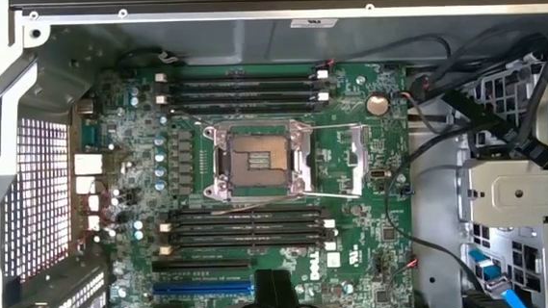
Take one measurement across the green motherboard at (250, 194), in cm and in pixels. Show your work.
Physical span ≈ 26.6 cm
Edge pixels: (99, 207), (384, 184)
Apparent span = √((384 − 99)² + (207 − 184)²) = 286 px
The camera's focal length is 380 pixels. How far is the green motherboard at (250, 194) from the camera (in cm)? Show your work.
Depth = focal length × physical span / apparent span = 380 × 26.6 / 286 = 35.3 cm
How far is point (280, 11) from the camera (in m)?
0.208
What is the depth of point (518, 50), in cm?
29.1
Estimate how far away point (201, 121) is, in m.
0.357
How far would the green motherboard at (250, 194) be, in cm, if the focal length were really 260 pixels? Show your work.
Depth = focal length × physical span / apparent span = 260 × 26.6 / 286 = 24.2 cm
